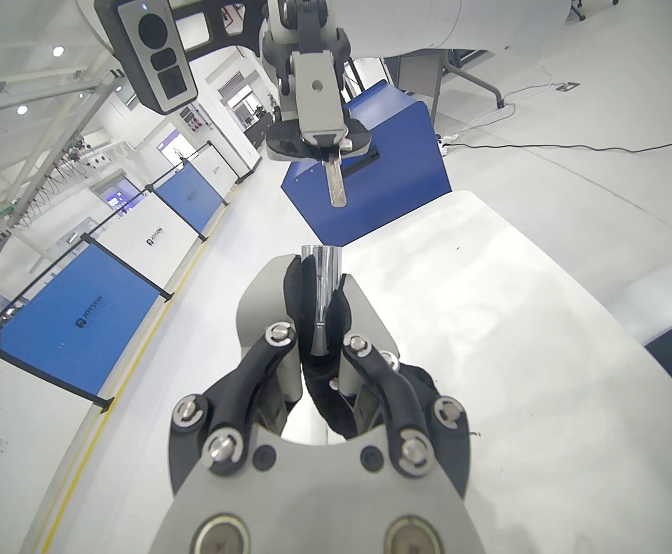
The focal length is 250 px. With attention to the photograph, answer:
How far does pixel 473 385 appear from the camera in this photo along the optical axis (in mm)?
322

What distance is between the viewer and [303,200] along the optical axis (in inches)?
28.15

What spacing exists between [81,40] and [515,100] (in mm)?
5795

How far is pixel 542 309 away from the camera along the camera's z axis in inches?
13.20

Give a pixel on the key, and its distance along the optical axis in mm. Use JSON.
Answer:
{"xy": [335, 181], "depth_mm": 129}

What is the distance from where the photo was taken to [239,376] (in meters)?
0.074

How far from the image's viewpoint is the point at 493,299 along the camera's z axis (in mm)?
383

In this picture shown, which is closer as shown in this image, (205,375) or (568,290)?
(568,290)

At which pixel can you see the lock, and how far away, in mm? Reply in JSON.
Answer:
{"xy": [324, 293], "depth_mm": 111}

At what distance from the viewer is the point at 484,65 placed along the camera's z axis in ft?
9.224

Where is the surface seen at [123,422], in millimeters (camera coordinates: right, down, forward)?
(-1591, 1127, 1911)

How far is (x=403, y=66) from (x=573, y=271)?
2.663m

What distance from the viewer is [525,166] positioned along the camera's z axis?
1.400 metres

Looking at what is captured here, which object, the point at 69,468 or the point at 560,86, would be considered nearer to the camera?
the point at 560,86

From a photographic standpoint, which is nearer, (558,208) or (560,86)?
(558,208)

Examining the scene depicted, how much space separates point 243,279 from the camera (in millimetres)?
2400

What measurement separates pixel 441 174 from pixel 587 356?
0.530 metres

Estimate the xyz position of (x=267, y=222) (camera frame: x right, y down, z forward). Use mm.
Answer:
(-680, -754, 3158)

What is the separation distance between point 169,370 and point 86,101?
5.133 metres
